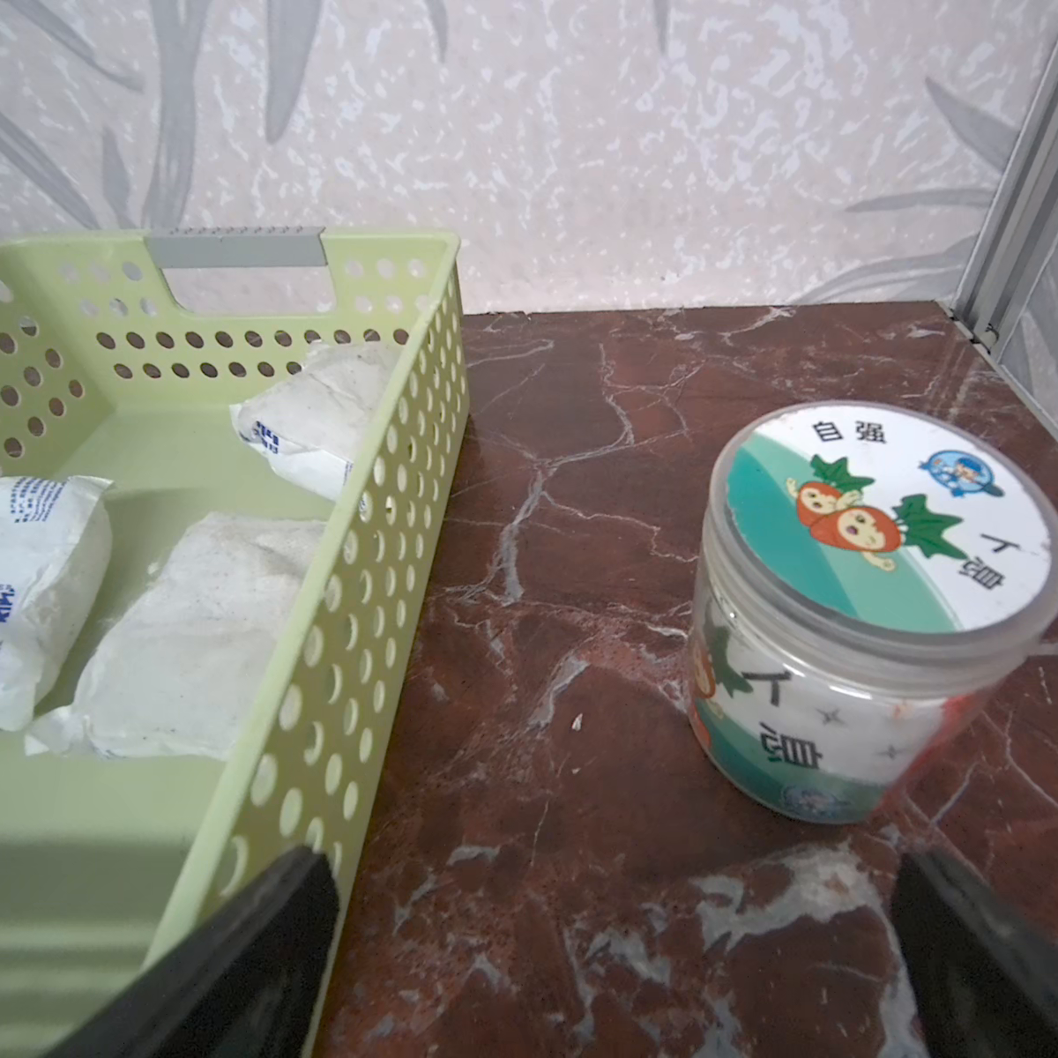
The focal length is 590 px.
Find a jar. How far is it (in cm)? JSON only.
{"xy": [887, 553], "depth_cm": 13.7}
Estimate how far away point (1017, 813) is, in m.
0.183
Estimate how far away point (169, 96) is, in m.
0.348
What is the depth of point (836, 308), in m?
0.398
